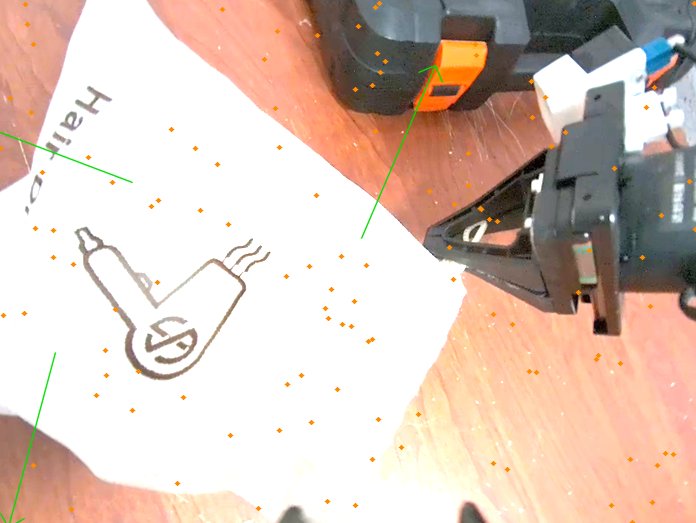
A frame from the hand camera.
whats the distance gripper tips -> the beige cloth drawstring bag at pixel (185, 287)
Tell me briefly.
About 138 mm straight-line.
